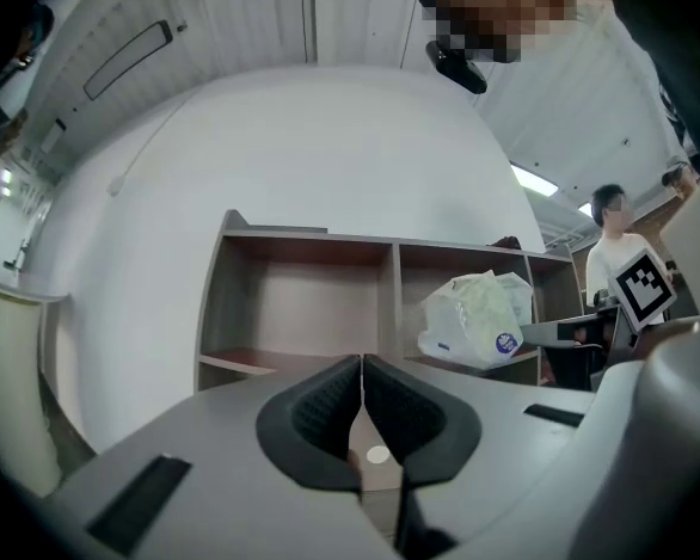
What is the depth value of the shelf at column 392, row 293? No need to be exact.
About 29 centimeters.
What's the length of the vector from the shelf at column 392, row 293 to pixel column 320, row 288? No need to be exact.
roughly 18 centimeters
Which of pixel column 418, row 166 and pixel column 373, row 274 is the camera farther from?
The farther one is pixel column 418, row 166.
By how much does the camera's distance to pixel column 255, row 333 exceed its distance to pixel column 382, row 369? No need to be exact.
29 centimeters more distance.
From this vantage point, how far off is pixel column 476, row 219? No need to be exact.
Maybe 48 centimeters.
Work out whether pixel column 250, row 239 or pixel column 320, row 288 is the more distant one.
I'd go with pixel column 320, row 288.
What is the Euclidean distance between pixel column 418, row 166 and pixel column 373, row 274? No need to be exact.
Looks like 43 centimeters.
